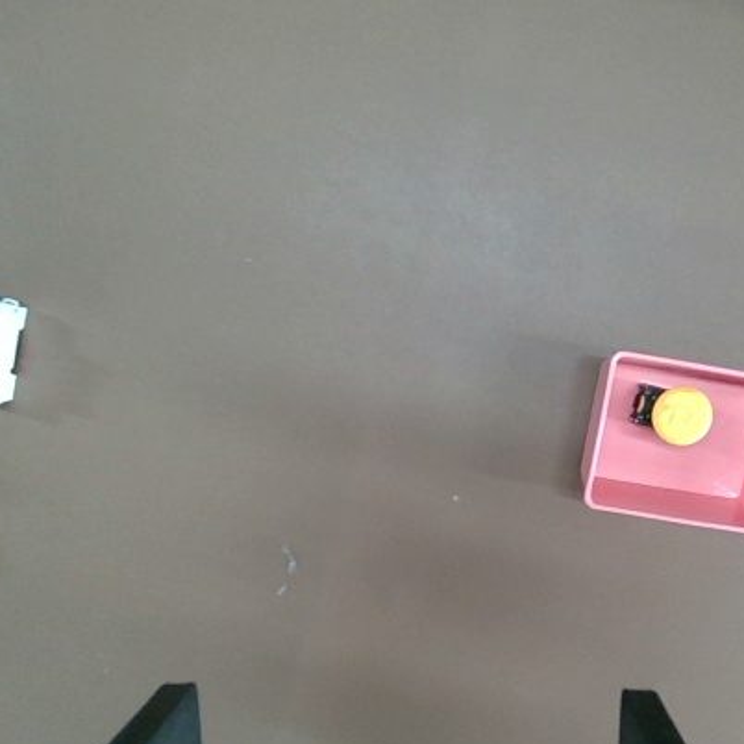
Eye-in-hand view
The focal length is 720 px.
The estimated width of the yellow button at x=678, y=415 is 1.5 inches.
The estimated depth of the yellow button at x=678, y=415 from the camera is 18.4 inches.
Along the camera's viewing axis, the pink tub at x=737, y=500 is 22.1 inches out.
